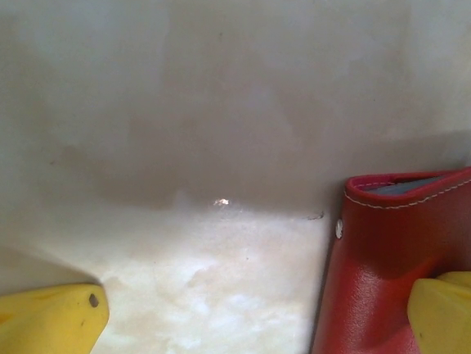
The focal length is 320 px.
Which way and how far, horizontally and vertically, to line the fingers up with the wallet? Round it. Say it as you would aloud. Five centimetres right, two centimetres up
